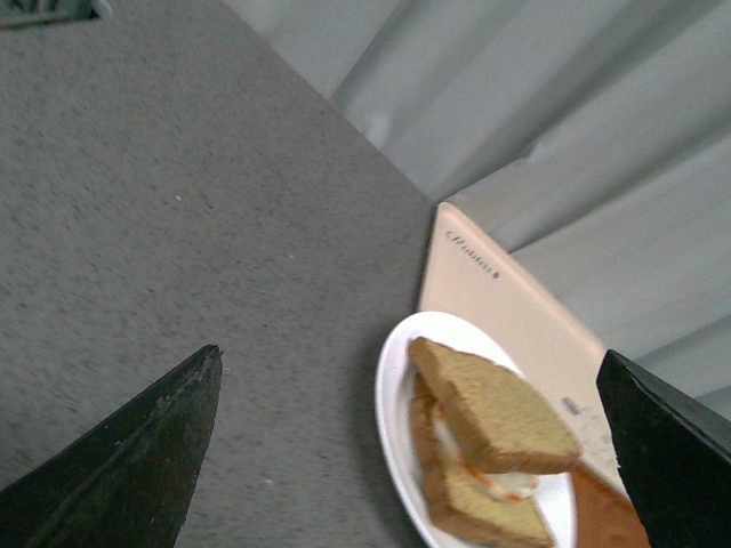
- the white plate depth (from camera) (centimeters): 35.1
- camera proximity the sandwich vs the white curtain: sandwich
